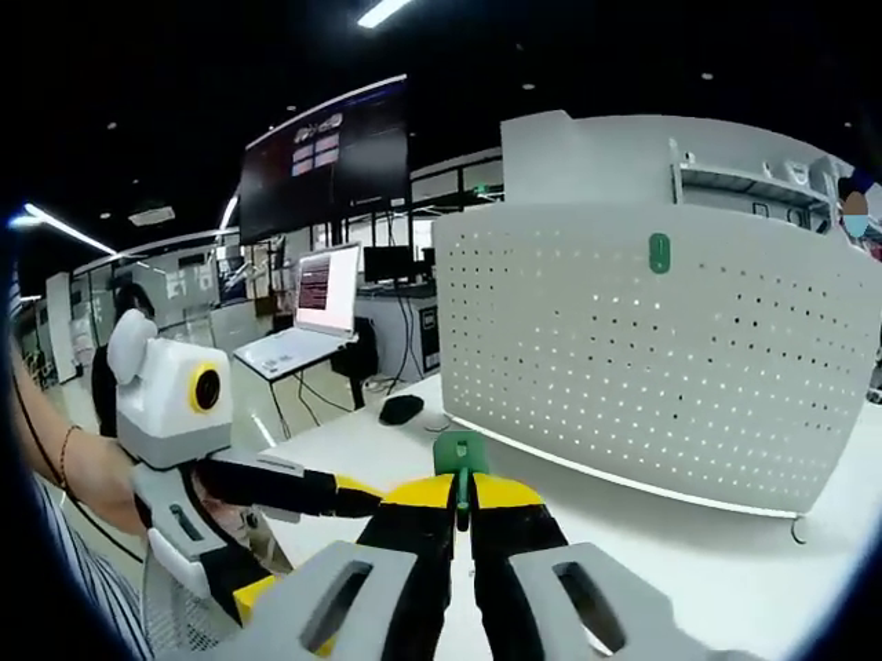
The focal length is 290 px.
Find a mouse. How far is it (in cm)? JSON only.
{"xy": [400, 409], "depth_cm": 56.7}
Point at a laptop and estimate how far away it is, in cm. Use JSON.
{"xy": [310, 324], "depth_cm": 79.6}
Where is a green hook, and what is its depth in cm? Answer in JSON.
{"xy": [458, 455], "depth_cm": 11.9}
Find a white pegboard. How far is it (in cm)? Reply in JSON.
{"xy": [691, 384], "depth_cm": 25.6}
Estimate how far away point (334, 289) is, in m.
0.726
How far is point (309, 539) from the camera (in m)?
0.261
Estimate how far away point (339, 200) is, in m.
0.578
